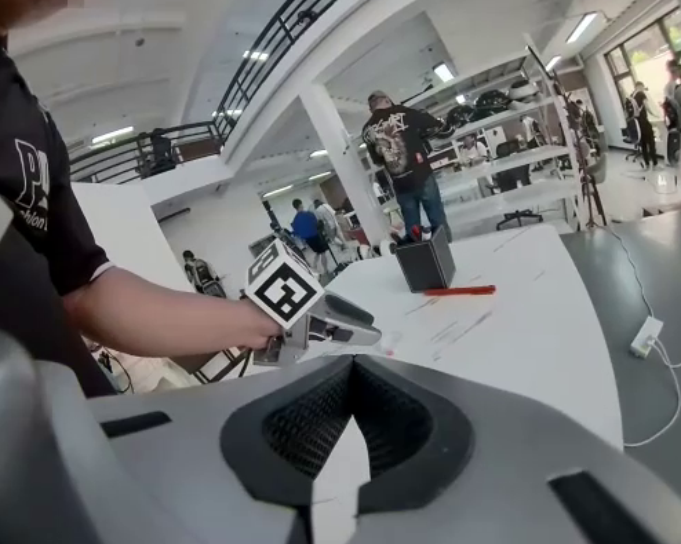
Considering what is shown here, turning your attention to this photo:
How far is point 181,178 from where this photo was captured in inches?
118.02

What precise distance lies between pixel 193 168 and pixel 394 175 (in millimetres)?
3637

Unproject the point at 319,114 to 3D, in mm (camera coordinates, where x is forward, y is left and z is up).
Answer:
(1994, 274, 1768)

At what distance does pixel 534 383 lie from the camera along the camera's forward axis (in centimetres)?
15.9

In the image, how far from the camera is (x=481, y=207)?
2.03m

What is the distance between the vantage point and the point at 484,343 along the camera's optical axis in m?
0.25

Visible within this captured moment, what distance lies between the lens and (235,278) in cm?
433.2

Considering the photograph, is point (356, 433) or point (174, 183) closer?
point (356, 433)

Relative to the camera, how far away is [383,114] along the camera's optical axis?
1385mm

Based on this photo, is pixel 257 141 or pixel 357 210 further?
pixel 257 141

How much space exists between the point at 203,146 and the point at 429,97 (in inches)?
163.34

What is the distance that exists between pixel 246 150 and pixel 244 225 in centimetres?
185.3

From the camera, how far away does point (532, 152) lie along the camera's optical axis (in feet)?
4.38

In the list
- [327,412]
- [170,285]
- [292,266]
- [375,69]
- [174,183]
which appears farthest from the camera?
[174,183]

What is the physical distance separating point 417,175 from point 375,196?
2.580 feet

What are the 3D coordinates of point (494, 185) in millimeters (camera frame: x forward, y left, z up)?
(2277, -2106, 1180)

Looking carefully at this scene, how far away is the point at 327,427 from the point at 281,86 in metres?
3.14

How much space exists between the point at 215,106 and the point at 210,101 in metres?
0.19

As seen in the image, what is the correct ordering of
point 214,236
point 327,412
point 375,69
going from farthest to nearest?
point 214,236 → point 375,69 → point 327,412

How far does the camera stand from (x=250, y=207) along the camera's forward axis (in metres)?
4.57

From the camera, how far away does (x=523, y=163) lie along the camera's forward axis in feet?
4.29

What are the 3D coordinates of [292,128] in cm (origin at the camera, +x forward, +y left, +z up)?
(301.9, 84.0, 238.0)

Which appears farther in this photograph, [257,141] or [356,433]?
[257,141]
